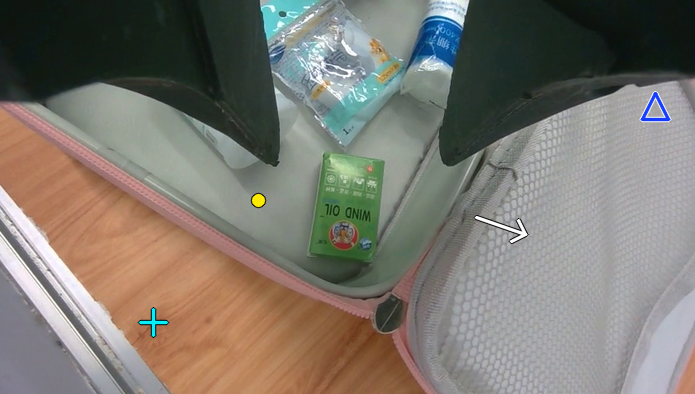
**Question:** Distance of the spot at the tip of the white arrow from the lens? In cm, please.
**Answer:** 14.3 cm

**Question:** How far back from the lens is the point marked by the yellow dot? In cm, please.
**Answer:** 20.0 cm

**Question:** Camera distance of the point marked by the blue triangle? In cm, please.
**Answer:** 20.6 cm

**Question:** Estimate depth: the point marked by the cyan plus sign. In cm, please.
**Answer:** 18.4 cm

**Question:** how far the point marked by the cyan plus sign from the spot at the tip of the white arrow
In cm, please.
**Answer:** 18.6 cm

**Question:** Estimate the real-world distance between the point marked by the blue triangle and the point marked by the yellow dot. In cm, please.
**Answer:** 23.9 cm

